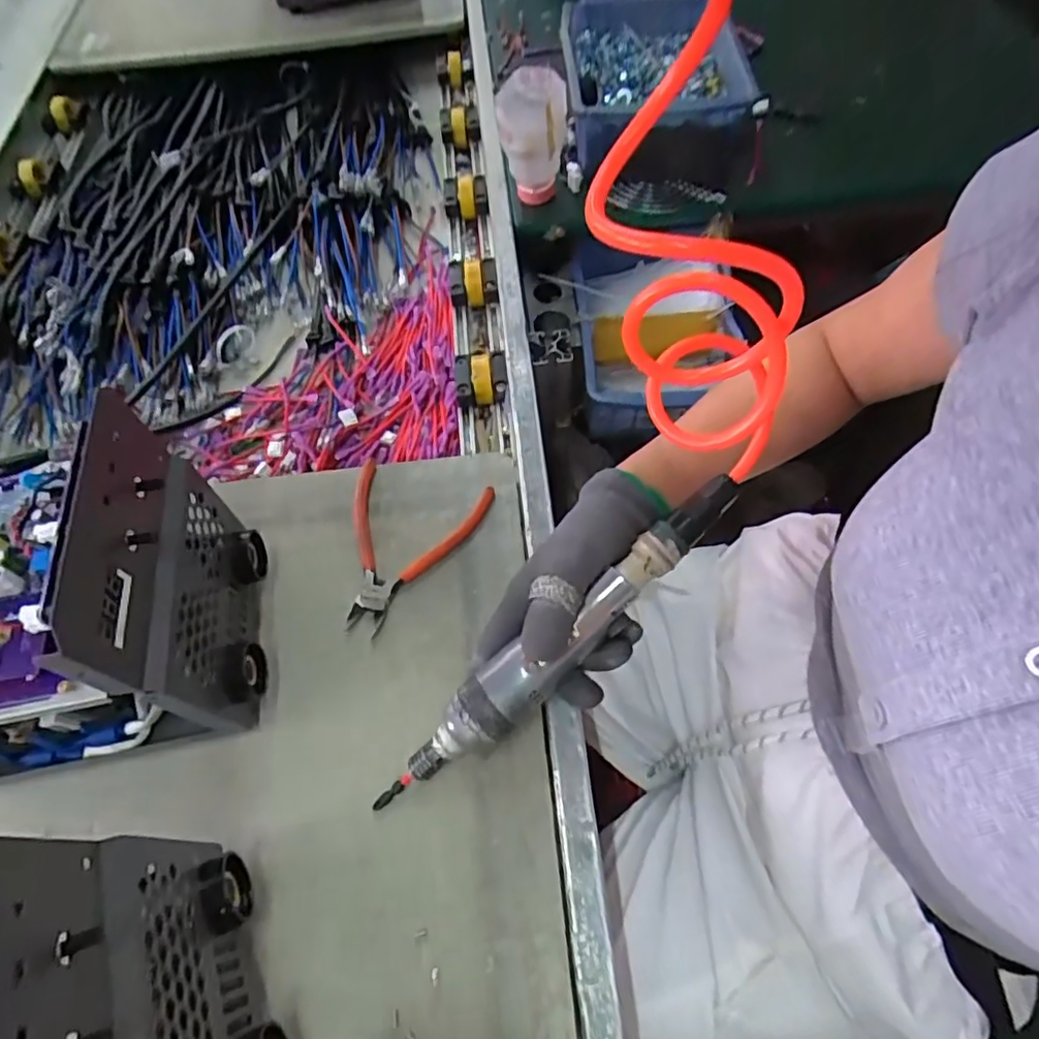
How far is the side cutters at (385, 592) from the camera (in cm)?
48.1
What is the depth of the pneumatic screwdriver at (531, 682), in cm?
38.7
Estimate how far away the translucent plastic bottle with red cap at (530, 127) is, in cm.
62.5
